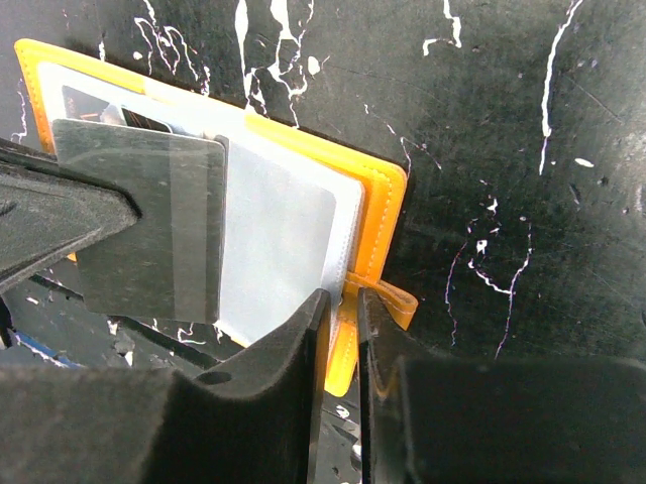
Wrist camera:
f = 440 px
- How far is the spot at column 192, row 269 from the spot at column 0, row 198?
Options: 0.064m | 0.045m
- 0.064m
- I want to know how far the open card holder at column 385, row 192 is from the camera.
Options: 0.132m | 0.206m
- 0.132m
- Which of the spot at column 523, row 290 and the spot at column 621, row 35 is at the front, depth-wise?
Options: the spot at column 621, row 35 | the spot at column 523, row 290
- the spot at column 621, row 35
